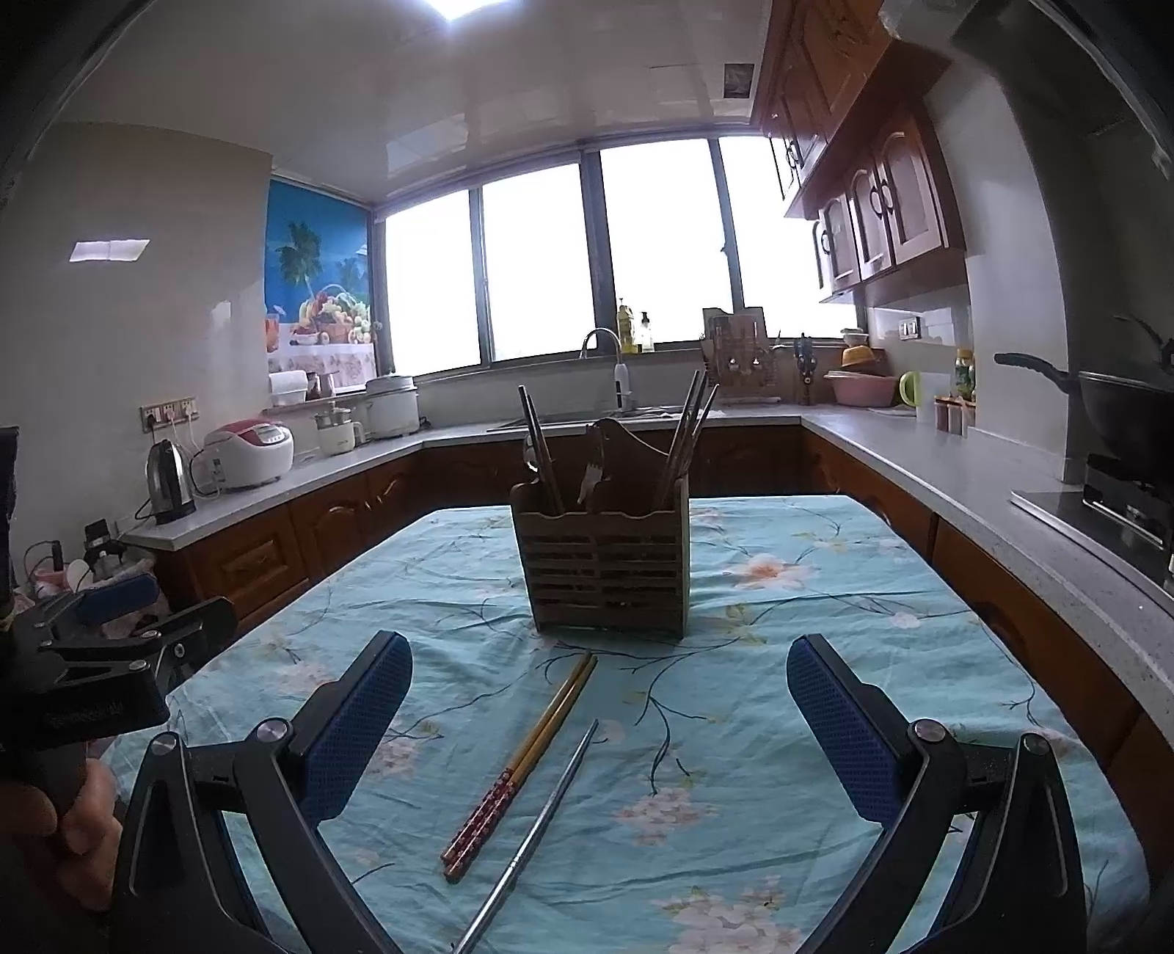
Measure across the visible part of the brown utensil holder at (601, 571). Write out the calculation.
Real span ≈ 14.8 cm
Edge pixels: (522, 561), (688, 555)
Span in the image = sqrt((688 - 522)^2 + (561 - 555)^2) = 166 px
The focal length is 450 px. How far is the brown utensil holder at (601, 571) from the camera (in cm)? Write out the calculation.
Depth = focal length * real span / span in the image = 450 * 14.8 / 166 = 40.1 cm
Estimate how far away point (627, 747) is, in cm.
26.3
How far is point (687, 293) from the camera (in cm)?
204.4
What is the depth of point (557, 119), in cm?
161.6
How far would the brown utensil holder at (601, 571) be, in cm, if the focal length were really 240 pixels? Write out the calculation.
Depth = focal length * real span / span in the image = 240 * 14.8 / 166 = 21.4 cm
